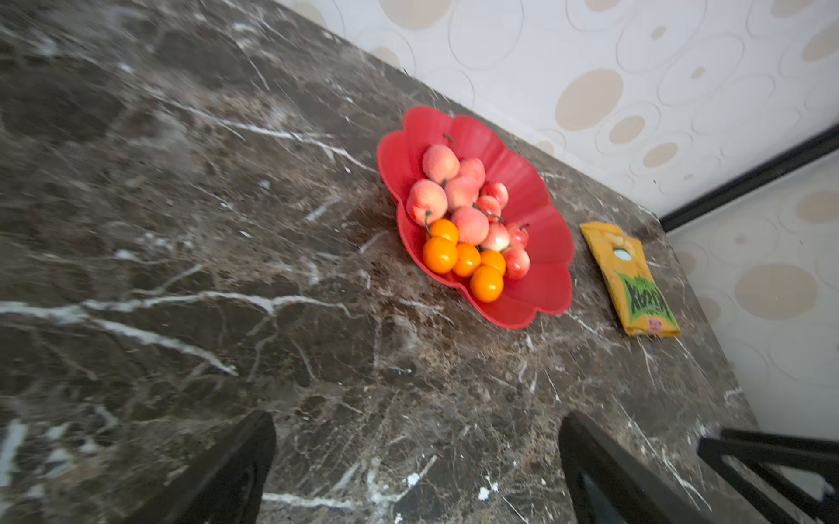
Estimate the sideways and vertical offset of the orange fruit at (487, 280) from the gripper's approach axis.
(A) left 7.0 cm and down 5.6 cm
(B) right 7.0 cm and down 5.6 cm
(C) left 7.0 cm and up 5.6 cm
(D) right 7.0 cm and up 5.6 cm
B
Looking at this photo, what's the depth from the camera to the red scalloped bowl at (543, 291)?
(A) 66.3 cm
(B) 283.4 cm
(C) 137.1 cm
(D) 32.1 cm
D
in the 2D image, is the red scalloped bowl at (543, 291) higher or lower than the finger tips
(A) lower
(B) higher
B
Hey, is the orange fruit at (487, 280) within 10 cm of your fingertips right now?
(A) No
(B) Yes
A
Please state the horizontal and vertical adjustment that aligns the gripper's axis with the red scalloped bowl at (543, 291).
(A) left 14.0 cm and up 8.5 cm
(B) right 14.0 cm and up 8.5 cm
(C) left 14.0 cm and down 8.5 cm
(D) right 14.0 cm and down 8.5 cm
D
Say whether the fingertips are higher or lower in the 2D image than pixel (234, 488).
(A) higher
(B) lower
A
